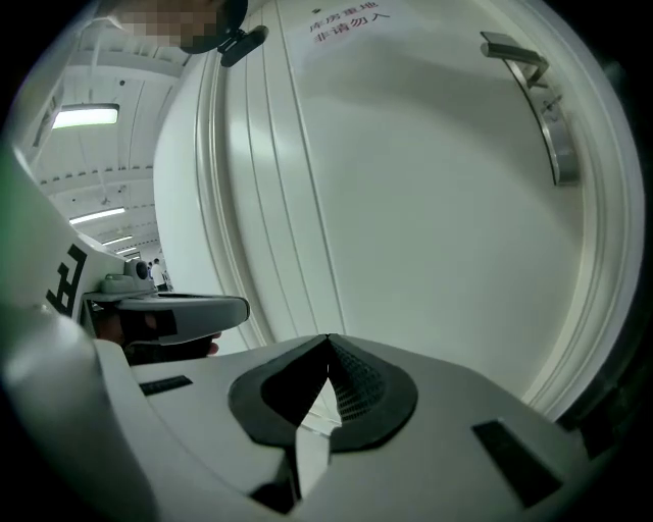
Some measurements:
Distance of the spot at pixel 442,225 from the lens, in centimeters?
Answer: Around 19.4 centimeters
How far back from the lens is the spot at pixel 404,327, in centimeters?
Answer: Around 26.2 centimeters
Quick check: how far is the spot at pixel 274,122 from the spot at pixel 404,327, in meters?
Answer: Around 0.516 meters
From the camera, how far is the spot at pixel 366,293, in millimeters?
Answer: Around 279 millimeters
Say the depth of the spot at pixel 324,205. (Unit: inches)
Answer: Around 10.7 inches
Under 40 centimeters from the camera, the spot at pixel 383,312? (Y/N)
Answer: Y
